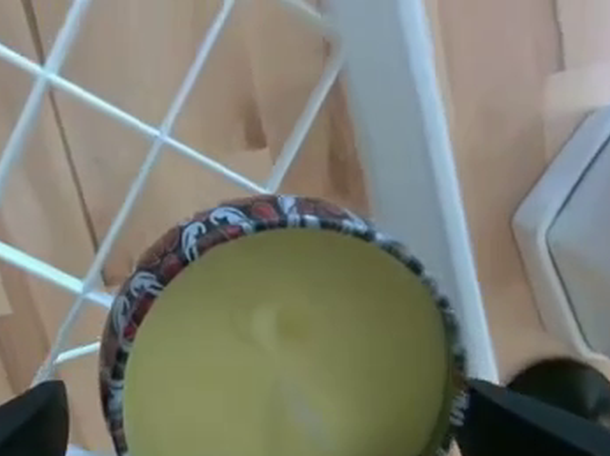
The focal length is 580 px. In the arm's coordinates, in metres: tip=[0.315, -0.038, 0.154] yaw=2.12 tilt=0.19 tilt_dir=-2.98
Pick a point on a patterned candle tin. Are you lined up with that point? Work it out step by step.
Patterned candle tin: at (281, 381)
Where the gripper would land: (277, 414)
Error right in the image: about 0.000 m
Error up in the image: about 0.008 m
Image right, in the arm's axes = (cos(yaw), sin(yaw)) = (cos(2.12), sin(2.12)) = (-0.522, 0.853)
Image up, in the arm's axes = (-sin(yaw), cos(yaw)) = (-0.853, -0.522)
Move = error right * image right + error up * image up = 0.000 * (-0.522, 0.853) + 0.008 * (-0.853, -0.522) = (-0.007, -0.004) m
Goal = tip + move = (0.315, -0.038) + (-0.007, -0.004) = (0.308, -0.042) m
Length of the move = sqrt((-0.007)^2 + (-0.004)^2) = 0.008 m
Lined up (within 0.02 m)? 0.008 < 0.02, so yes
